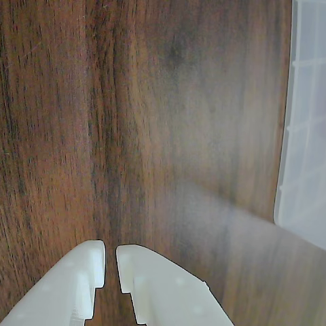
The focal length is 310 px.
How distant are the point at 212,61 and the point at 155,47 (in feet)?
0.13

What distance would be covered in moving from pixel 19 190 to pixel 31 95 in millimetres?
46

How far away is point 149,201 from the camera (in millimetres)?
181

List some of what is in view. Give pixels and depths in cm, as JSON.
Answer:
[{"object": "box", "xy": [307, 170], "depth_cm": 25.1}]

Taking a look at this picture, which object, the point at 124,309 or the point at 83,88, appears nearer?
the point at 83,88

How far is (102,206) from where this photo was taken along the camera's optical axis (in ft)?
0.54

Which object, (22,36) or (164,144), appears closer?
(22,36)

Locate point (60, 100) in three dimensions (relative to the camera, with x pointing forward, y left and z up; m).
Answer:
(0.138, 0.048, 0.029)

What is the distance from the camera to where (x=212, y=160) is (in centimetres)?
19.8

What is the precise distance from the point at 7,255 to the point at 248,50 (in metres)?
0.19

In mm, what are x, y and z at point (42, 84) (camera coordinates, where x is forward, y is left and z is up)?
(131, 55, 36)

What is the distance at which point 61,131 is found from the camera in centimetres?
14.2

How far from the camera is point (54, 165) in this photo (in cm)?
14.4

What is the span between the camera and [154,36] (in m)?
0.15

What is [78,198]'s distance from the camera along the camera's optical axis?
0.16 meters

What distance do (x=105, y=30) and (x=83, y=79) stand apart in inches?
1.06

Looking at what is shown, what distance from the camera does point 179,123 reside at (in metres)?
0.18
